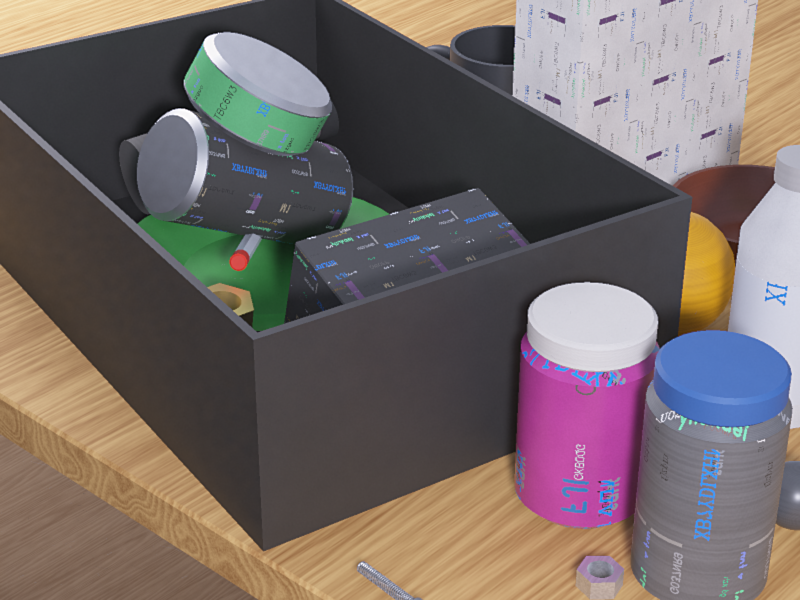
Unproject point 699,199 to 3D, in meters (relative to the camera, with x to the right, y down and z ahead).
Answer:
(0.197, -0.066, 1.083)

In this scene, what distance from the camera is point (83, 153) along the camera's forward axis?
1.08 m

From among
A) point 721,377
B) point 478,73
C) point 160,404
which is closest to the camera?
point 721,377

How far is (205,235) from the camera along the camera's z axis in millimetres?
1052

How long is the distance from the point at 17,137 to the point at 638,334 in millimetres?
387

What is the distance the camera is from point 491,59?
1.17 m

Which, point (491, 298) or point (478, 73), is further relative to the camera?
point (478, 73)

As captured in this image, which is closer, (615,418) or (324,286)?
(615,418)

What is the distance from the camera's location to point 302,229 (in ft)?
3.30

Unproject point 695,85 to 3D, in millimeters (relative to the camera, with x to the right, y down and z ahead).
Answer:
(192, -139, 1071)

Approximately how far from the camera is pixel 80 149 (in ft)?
3.54

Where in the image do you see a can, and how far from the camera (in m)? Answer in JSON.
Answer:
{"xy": [257, 94], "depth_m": 0.938}

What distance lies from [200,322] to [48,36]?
2.182ft

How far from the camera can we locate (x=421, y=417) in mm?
816

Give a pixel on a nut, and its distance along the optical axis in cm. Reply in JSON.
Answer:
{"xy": [599, 577], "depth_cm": 77.9}

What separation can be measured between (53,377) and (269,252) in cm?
17.5

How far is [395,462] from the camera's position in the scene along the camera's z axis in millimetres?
819

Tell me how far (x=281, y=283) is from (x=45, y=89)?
0.20m

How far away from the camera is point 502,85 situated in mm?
1098
